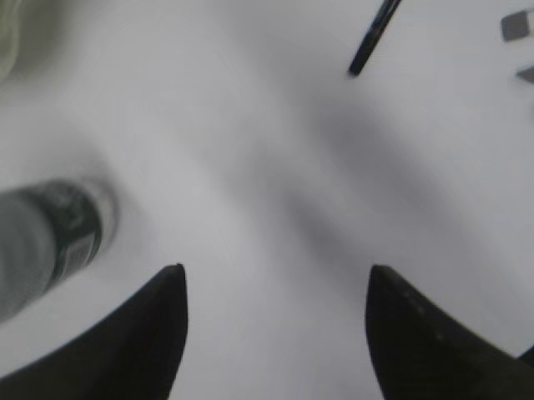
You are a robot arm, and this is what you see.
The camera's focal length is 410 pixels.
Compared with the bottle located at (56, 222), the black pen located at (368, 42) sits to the right in the photo.
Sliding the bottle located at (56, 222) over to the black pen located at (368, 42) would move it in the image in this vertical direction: up.
